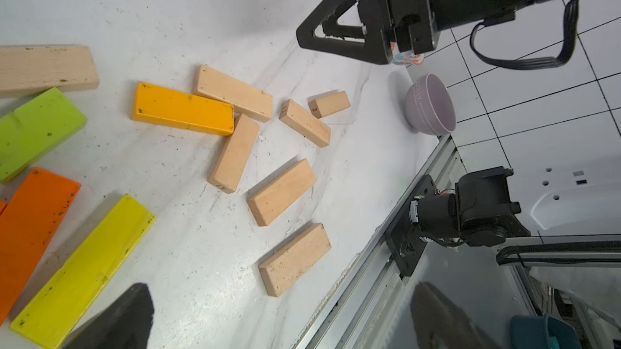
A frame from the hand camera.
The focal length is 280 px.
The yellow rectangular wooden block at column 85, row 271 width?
about 0.03m

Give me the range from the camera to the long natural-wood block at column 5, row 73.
about 0.18m

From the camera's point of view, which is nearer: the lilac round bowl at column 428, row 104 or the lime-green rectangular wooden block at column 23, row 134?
the lime-green rectangular wooden block

